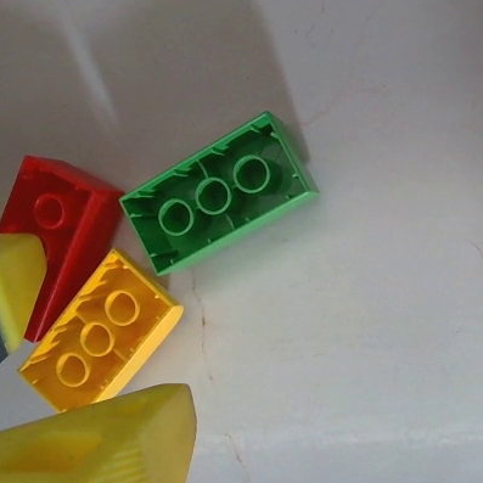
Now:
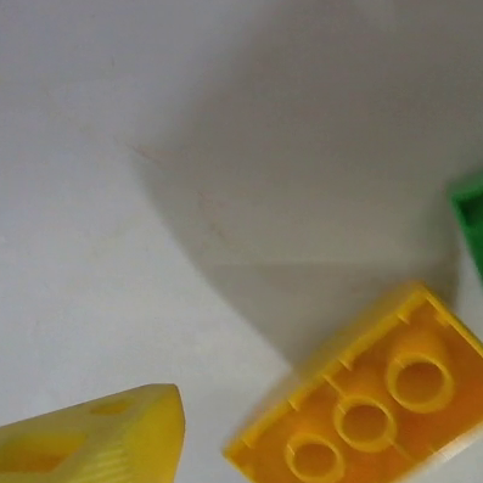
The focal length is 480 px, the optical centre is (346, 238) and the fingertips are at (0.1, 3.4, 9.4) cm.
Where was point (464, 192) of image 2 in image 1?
[123, 195]
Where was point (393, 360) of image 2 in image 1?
[107, 298]
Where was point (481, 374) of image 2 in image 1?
[150, 297]
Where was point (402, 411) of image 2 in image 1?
[115, 328]
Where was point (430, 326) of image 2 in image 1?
[123, 274]
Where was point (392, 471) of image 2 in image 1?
[114, 368]
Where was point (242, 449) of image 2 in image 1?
[31, 369]
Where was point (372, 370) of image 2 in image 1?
[99, 305]
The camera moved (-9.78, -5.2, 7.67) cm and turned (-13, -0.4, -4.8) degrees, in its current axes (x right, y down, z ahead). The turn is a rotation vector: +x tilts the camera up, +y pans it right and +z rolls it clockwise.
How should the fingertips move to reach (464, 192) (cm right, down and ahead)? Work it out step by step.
Same point in image 1: (123, 195)
Lens distortion: small
Without the rotation = (123, 195) rotated by (13, 0.4, 4.8) degrees = (125, 62)
Disparity in x = 125 − 464 = -339 px
Pixels from centre = 125 − 346 = -221 px
Depth = (focal length × move right − pixels from centre × move ahead) ÷ disparity = (480 × (-9.78) − (-221) × 7.67) ÷ (-339) = (-4694.4 − (-1695.07)) ÷ (-339) = -2999.33 ÷ (-339) = 8.8 cm
Right of the camera = (x − centre x) × depth ÷ focal length = (464 − 346) × 8.8 ÷ 480 = 2.2 cm
Down from the camera = (y − centre y) × depth ÷ focal length = (192 − 238) × 8.8 ÷ 480 = -0.8 cm
Offset = (right, down, depth) − fingertips = (2.2, -0.8, 8.8) − (0.1, 3.4, 9.4) = (2.1, -4.2, -0.6) cm
Between the fingers? no
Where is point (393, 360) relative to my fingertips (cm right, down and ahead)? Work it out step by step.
Same point in image 1: (107, 298)
Lens distortion: small
Without the rotation = (107, 298) rotated by (13, 0.4, 4.8) degrees = (111, 169)
Disparity in x = 111 − 393 = -282 px
Pixels from centre = 111 − 346 = -235 px
Depth = (focal length × move right − pixels from centre × move ahead) ÷ disparity = (480 × (-9.78) − (-235) × 7.67) ÷ (-282) = (-4694.4 − (-1802.45)) ÷ (-282) = -2891.95 ÷ (-282) = 10.3 cm
Right of the camera = (x − centre x) × depth ÷ focal length = (393 − 346) × 10.3 ÷ 480 = 1.0 cm
Down from the camera = (y − centre y) × depth ÷ focal length = (360 − 238) × 10.3 ÷ 480 = 2.6 cm
Offset = (right, down, depth) − fingertips = (1.0, 2.6, 10.3) − (0.1, 3.4, 9.4) = (0.9, -0.8, 0.9) cm
Between the fingers? maybe
